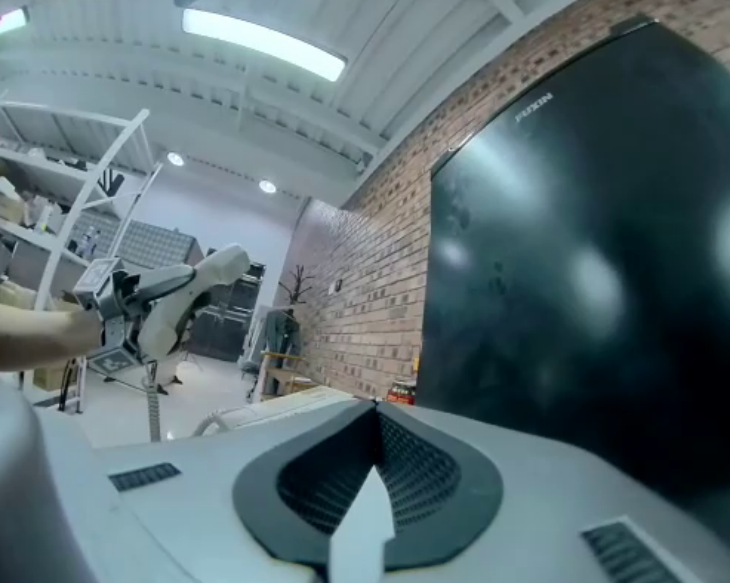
[request] What's the z-distance of the surface at [341, 162] from the camera? Answer in a sentence.
[reply] Measured from the camera, the surface at [341, 162] is 221 cm away.
[request] If I'm looking through this camera, how far away is the lifted handset seen at [208, 273]? Answer in a sentence.
[reply] Looking through the camera, the lifted handset seen at [208, 273] is about 28 cm away.
[request] For the surface at [317, 346] and the surface at [396, 219], which is farther from the camera? Answer in a sentence.
[reply] Between the surface at [317, 346] and the surface at [396, 219], the one lying at greater depth is the surface at [317, 346].
[request] Tell me if the surface at [416, 381] is farther away than the surface at [326, 361].
[reply] no
[request] If I'm looking through this camera, how far away is the surface at [240, 258]? Answer in a sentence.
[reply] The camera is separated from the surface at [240, 258] by 31 cm.
[request] Please give distance of the surface at [425, 88] from the surface at [326, 361]. Answer in a sentence.
[reply] distance from the surface at [425, 88] to the surface at [326, 361] is roughly 230 cm
[request] How far from the camera would you say the surface at [425, 88] is? Answer in a sentence.
[reply] Measured from the camera, the surface at [425, 88] is 140 cm away.
